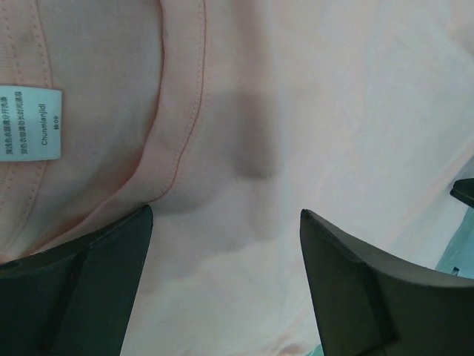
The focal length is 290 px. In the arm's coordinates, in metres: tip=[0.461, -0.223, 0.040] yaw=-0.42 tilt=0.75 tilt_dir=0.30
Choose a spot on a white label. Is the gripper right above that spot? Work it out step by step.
White label: pixel (29, 122)
Where the gripper would land: (203, 197)
Gap right in the picture ≈ -0.072 m
Gap up in the picture ≈ 0.052 m
Picture right, in the arm's axes = (cos(yaw), sin(yaw)) = (cos(-0.42), sin(-0.42)) = (0.913, -0.408)
Picture up, in the arm's axes = (-sin(yaw), cos(yaw)) = (0.408, 0.913)
Move = gap right · picture right + gap up · picture up = -0.072 · (0.913, -0.408) + 0.052 · (0.408, 0.913) = (-0.045, 0.077) m
Goal = tip + move = (0.461, -0.223) + (-0.045, 0.077) = (0.416, -0.146) m
Length of the move = √((-0.045)² + 0.077²) = 0.089 m
Lined up (within 0.02 m)? 0.089 ≥ 0.02, so no
